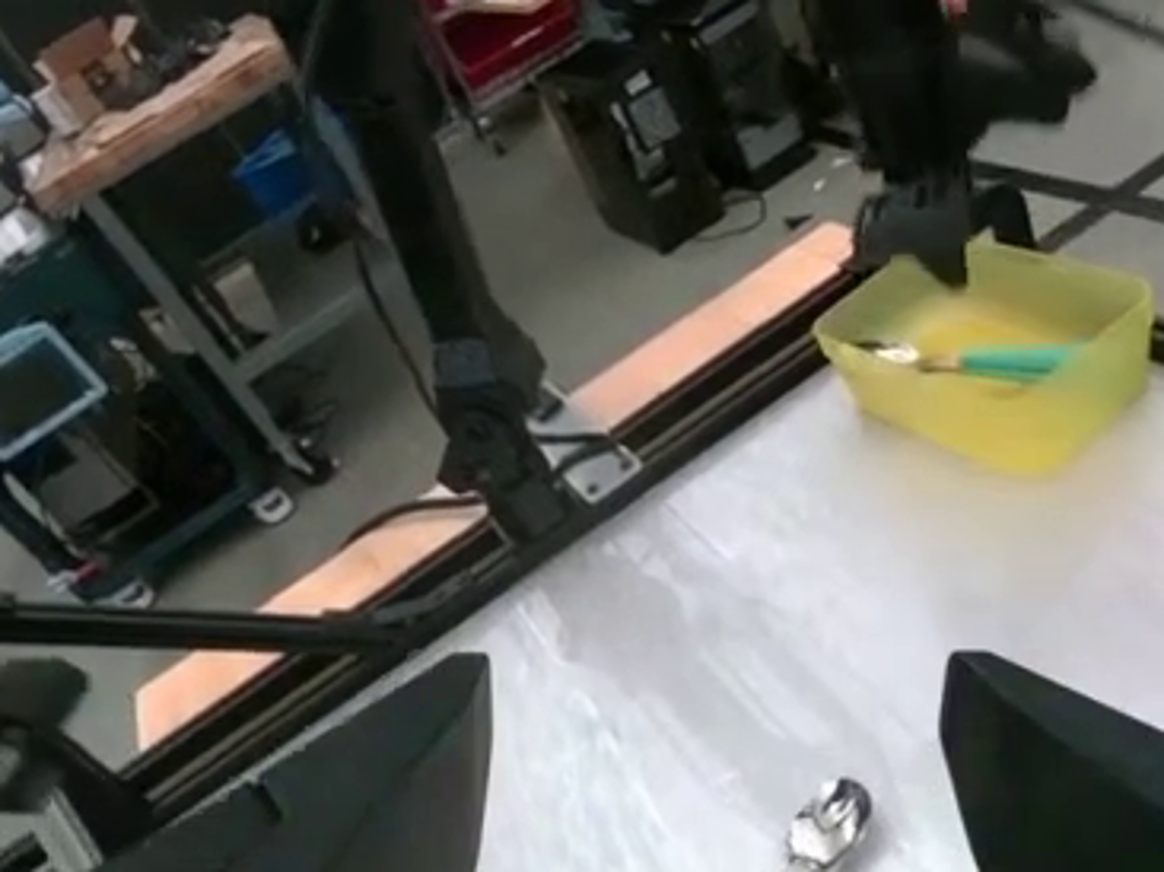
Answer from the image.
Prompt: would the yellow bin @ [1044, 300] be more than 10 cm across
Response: Yes

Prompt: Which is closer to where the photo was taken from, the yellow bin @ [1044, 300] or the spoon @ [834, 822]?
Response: The spoon

